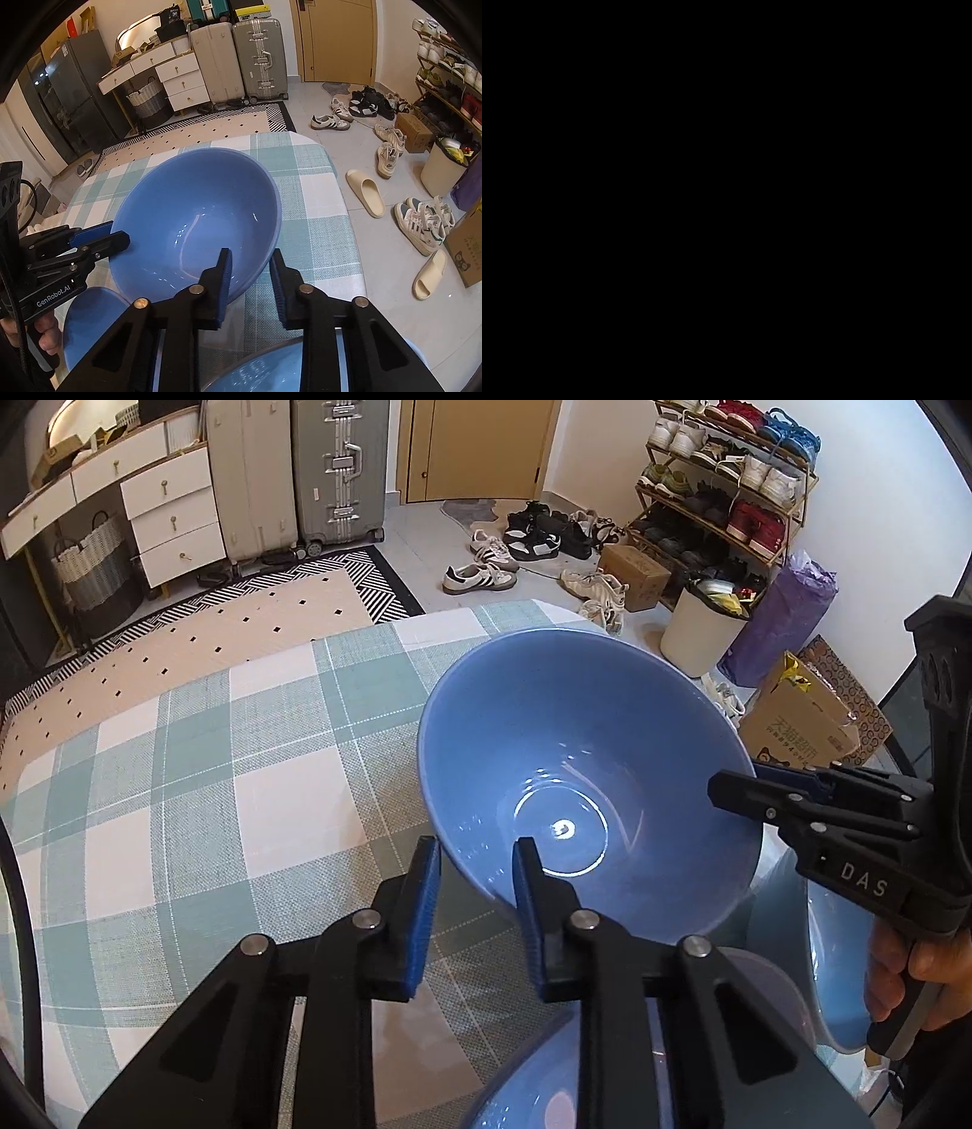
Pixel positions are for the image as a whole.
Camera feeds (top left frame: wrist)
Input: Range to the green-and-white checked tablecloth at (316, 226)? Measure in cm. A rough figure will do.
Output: About 23 cm.
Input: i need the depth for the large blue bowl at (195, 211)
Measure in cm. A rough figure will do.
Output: About 20 cm.
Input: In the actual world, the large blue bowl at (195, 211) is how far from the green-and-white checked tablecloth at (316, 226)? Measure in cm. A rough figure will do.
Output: About 15 cm.
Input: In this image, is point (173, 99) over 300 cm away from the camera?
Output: No.
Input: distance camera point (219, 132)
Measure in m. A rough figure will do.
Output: About 1.30 m.
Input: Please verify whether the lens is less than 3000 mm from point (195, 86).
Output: Yes.
